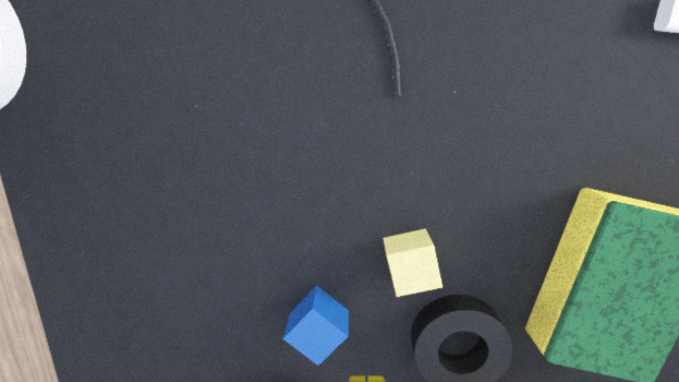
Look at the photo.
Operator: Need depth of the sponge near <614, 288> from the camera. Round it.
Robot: Around 22 cm.
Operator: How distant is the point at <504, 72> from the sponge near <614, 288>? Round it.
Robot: Around 14 cm.
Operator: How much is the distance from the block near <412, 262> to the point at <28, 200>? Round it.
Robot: Around 25 cm.
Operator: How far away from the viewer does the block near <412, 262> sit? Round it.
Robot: Around 23 cm.
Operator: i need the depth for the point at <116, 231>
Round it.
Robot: Around 26 cm.
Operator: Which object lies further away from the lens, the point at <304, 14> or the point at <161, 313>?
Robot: The point at <161, 313>.
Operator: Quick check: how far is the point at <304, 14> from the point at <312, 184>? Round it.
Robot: Around 10 cm.
